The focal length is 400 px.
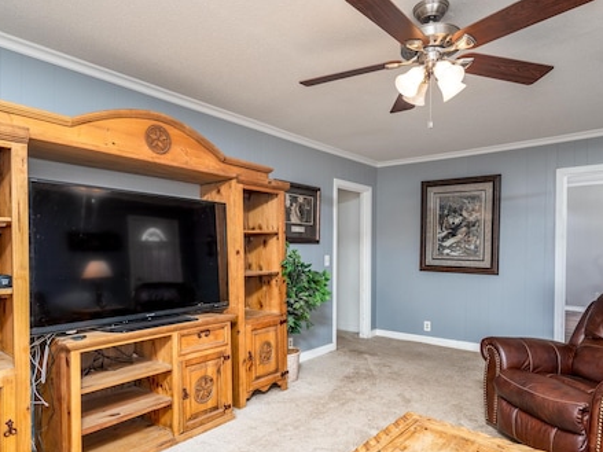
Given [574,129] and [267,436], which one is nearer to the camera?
[267,436]

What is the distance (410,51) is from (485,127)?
240 cm

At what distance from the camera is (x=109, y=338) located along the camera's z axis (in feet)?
7.03

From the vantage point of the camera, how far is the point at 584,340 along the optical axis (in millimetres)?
2893

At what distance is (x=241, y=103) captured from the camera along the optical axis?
10.9 ft

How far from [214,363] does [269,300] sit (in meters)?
0.88

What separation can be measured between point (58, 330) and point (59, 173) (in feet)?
3.27

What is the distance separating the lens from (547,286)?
4.42 meters

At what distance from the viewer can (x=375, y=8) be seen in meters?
1.50

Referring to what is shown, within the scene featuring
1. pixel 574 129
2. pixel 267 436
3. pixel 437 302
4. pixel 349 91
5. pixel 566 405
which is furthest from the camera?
pixel 437 302

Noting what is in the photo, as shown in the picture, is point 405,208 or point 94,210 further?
point 405,208

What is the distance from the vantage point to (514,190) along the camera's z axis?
4682mm

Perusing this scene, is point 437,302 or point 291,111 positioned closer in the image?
point 291,111

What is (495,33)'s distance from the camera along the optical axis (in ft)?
5.51

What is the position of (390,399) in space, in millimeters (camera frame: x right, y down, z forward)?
(733, 1433, 3258)

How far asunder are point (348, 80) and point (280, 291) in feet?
5.81

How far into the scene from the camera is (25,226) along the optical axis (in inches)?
74.1

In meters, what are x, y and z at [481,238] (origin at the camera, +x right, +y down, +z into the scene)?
(2.15, 0.16, 4.86)

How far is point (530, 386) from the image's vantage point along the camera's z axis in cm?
236

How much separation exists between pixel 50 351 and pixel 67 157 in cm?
113

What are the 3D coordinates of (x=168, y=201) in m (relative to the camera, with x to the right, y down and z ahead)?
(-0.90, -0.16, 2.66)

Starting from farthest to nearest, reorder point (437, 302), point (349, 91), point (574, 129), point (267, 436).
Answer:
point (437, 302)
point (574, 129)
point (349, 91)
point (267, 436)

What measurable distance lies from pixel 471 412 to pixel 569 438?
923 millimetres
